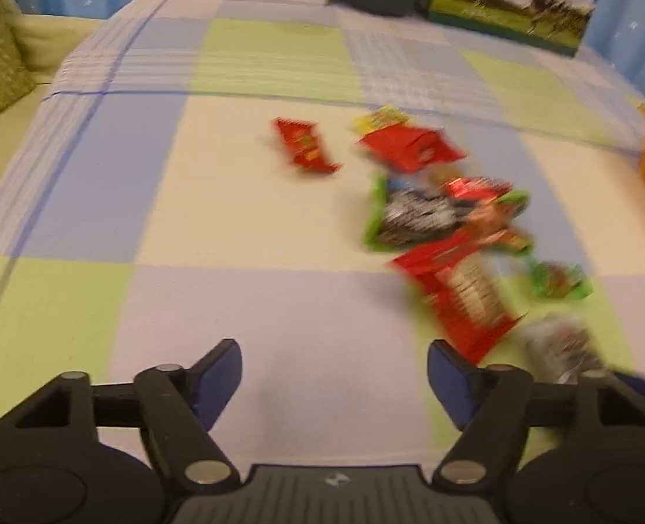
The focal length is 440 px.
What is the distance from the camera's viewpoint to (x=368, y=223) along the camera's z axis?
0.785ft

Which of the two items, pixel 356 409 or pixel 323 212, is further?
pixel 323 212

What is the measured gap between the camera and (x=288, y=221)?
0.829ft

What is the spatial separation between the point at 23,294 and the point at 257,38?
340 millimetres

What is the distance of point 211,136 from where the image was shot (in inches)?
11.52

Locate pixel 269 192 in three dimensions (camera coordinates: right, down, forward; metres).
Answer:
(-0.032, -0.042, 0.265)

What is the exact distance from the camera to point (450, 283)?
0.199 m

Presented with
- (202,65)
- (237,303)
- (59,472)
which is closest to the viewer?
(59,472)

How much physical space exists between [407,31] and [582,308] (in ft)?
1.340

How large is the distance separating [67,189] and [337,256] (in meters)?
0.176

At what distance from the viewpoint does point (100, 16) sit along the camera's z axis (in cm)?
92.1

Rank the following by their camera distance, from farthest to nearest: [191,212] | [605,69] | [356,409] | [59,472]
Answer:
1. [605,69]
2. [191,212]
3. [356,409]
4. [59,472]

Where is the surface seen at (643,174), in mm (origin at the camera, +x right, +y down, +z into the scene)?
(342, -89, 366)

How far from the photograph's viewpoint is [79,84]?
31.7 cm

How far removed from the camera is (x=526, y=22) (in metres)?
0.528

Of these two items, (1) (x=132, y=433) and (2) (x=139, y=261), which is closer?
(1) (x=132, y=433)

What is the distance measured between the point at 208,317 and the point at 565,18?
0.665 m

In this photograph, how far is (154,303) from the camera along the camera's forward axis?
20.4cm

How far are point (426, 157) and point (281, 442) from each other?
21.5 cm

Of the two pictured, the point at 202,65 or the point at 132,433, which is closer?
the point at 132,433

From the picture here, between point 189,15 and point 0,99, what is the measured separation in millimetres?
711

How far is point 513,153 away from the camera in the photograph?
34.2 cm

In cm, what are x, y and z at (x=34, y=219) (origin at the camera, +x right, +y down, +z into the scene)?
(-17.5, -2.4, 22.3)
